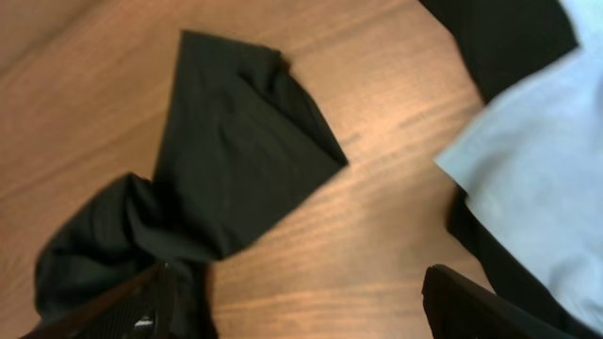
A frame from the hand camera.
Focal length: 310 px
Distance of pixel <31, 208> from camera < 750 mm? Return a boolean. True
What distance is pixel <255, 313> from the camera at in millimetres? 296
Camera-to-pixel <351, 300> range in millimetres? 262
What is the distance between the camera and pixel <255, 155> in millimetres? 287
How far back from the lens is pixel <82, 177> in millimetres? 379
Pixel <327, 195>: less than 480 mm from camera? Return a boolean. True
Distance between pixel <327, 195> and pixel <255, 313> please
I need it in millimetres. 138
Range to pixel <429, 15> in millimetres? 234
